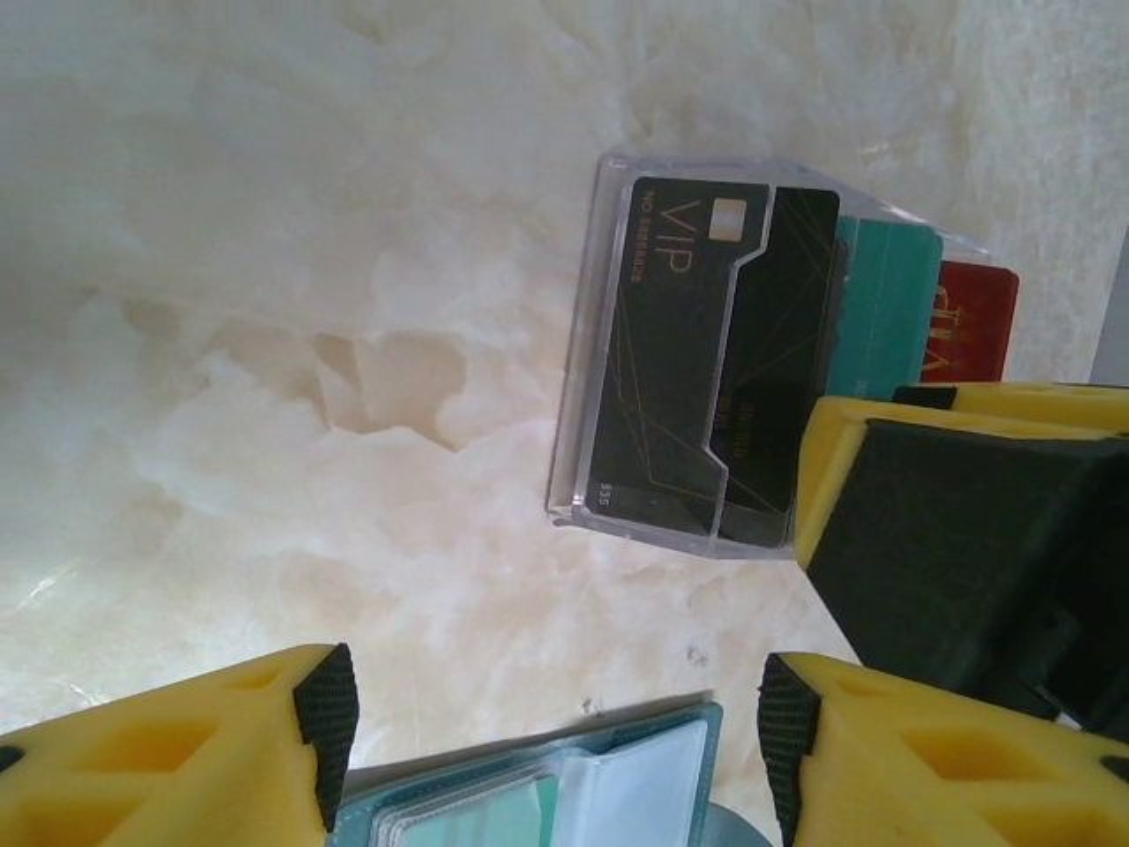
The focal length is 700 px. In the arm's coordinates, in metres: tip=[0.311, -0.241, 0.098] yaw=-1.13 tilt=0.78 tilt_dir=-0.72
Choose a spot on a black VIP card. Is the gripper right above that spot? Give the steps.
Black VIP card: pixel (664, 445)
Where the gripper would land: (305, 533)
Error right in the image: about 0.087 m
Error up in the image: about 0.013 m
Image right, in the arm's axes = (cos(yaw), sin(yaw)) = (cos(-1.13), sin(-1.13)) = (0.427, -0.904)
Image up, in the arm's axes = (-sin(yaw), cos(yaw)) = (0.904, 0.427)
Move = error right * image right + error up * image up = 0.087 * (0.427, -0.904) + 0.013 * (0.904, 0.427) = (0.049, -0.073) m
Target = tip + move = (0.311, -0.241) + (0.049, -0.073) = (0.360, -0.314) m
Distance to move = sqrt(0.049^2 + (-0.073)^2) = 0.088 m
Lined up (within 0.02 m)? 0.088 >= 0.02, so no
